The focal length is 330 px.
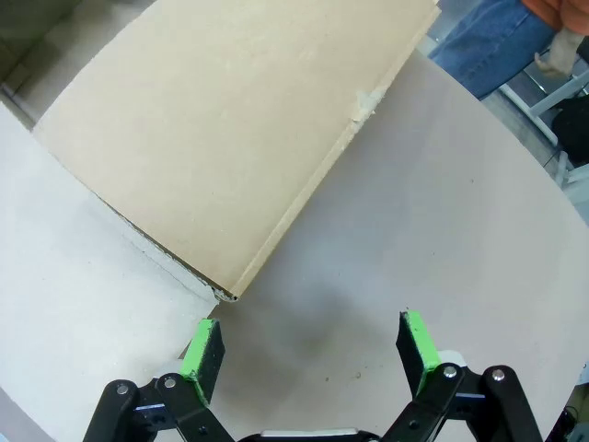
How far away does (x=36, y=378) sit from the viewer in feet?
0.425

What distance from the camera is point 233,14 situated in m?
0.142

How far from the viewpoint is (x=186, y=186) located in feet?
0.449

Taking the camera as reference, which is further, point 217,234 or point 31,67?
point 31,67

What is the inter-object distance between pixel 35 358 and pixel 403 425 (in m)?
0.181

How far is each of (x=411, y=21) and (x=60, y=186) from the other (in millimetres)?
237

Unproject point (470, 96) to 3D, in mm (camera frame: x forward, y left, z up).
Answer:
(311, -190, 146)

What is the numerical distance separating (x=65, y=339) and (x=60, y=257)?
43 millimetres

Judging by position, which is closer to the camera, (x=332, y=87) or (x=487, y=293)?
(x=332, y=87)

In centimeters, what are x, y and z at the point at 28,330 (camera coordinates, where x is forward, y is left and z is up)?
(13.3, 14.7, -5.5)

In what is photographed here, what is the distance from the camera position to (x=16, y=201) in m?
0.142

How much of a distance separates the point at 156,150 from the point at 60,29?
0.304 meters

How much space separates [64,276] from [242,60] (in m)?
0.141

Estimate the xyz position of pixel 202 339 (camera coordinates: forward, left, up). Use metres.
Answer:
(0.121, 0.037, -0.042)

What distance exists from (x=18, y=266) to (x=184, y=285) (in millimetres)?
101

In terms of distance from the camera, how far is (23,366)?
129 mm

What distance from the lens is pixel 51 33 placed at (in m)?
0.251

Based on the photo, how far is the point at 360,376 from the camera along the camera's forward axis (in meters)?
0.251

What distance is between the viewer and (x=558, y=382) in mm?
276

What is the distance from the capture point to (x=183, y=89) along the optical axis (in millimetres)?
135

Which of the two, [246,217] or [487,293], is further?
[487,293]
